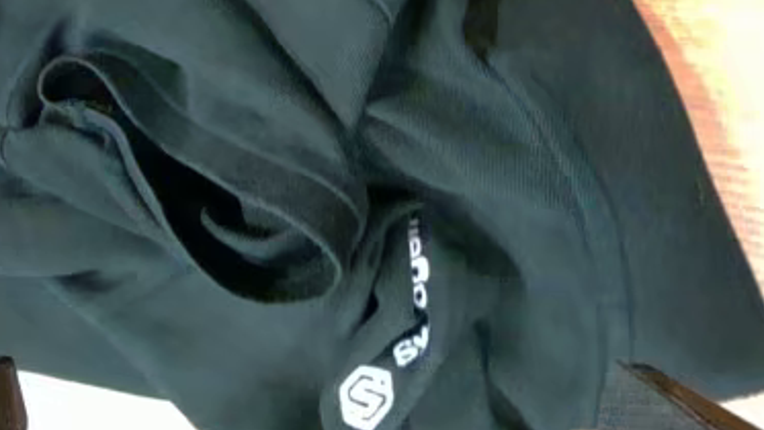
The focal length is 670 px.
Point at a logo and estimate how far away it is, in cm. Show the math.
Location: (367, 396)
Edge pixels: (355, 429), (376, 366)
Size in pixels = sqrt((376 - 355)^2 + (429 - 366)^2) = 66 px
Real size: about 1.9 cm
Distance = focal length * real size / size in pixels = 670 * 1.9 / 66 = 19.3 cm
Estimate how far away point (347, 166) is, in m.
0.184
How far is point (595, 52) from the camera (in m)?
0.180
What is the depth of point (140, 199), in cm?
22.6
